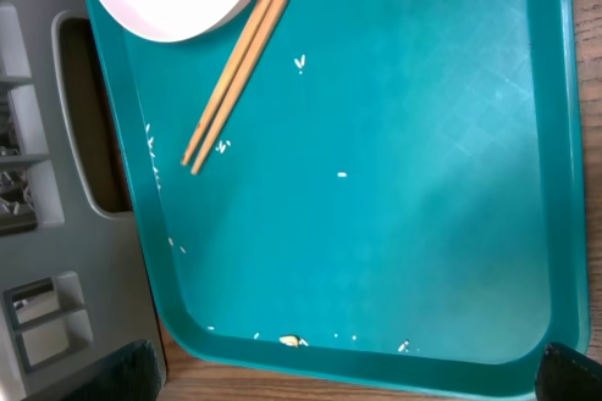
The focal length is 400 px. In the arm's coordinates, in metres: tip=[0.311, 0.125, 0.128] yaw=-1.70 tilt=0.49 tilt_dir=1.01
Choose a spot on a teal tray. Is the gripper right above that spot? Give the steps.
Teal tray: at (420, 250)
Spot straight below the gripper: (455, 233)
Error right in the picture ≈ -0.019 m
Error up in the picture ≈ -0.012 m
Picture right, in the arm's axes = (cos(yaw), sin(yaw)) = (cos(-1.70), sin(-1.70)) = (-0.129, -0.992)
Picture up, in the arm's axes = (-sin(yaw), cos(yaw)) = (0.992, -0.129)
Move = error right · picture right + error up · picture up = -0.019 · (-0.129, -0.992) + (-0.012) · (0.992, -0.129) = (-0.009, 0.020) m
Goal = tip + move = (0.311, 0.125) + (-0.009, 0.020) = (0.302, 0.145) m
Length of the move = √((-0.009)² + 0.020²) = 0.022 m
Lined up (within 0.02 m)? 0.022 ≥ 0.02, so no
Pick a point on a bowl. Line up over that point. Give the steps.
Bowl: at (163, 20)
Spot straight below the gripper: (455, 233)
Error right in the picture ≈ -0.195 m
Error up in the picture ≈ 0.123 m
Picture right, in the arm's axes = (cos(yaw), sin(yaw)) = (cos(-1.70), sin(-1.70)) = (-0.129, -0.992)
Picture up, in the arm's axes = (-sin(yaw), cos(yaw)) = (0.992, -0.129)
Move = error right · picture right + error up · picture up = -0.195 · (-0.129, -0.992) + 0.123 · (0.992, -0.129) = (0.147, 0.178) m
Goal = tip + move = (0.311, 0.125) + (0.147, 0.178) = (0.458, 0.303) m
Length of the move = √(0.147² + 0.178²) = 0.231 m
Already lined up (within 0.02 m)? 0.231 ≥ 0.02, so no
